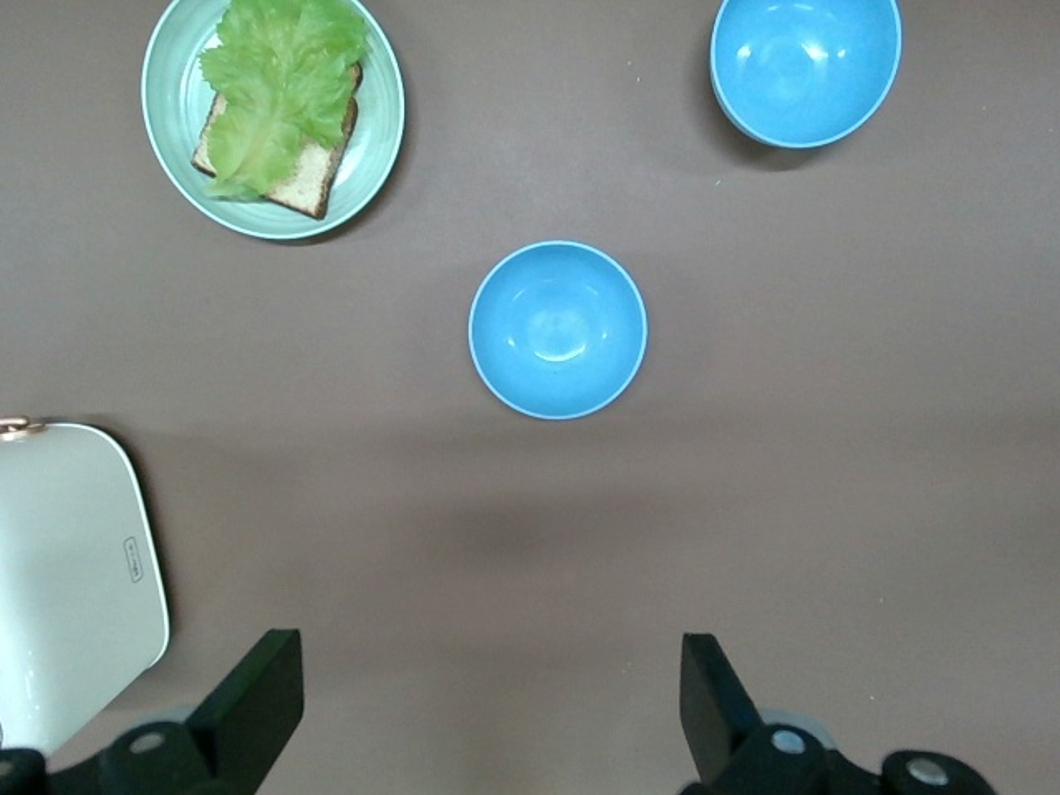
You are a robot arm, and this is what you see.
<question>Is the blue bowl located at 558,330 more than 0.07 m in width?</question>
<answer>yes</answer>
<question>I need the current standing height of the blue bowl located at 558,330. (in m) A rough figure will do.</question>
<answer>0.04 m</answer>
